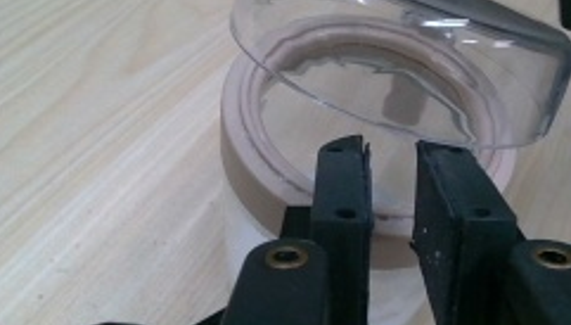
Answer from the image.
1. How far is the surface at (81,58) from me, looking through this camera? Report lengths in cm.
27.2 cm
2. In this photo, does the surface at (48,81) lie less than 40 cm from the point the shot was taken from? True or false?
true
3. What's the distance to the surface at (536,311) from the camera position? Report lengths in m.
0.061 m
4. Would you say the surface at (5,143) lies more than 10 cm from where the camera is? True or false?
true
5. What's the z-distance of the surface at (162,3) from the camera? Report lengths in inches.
12.0 in
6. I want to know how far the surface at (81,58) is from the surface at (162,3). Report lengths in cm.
5.9 cm
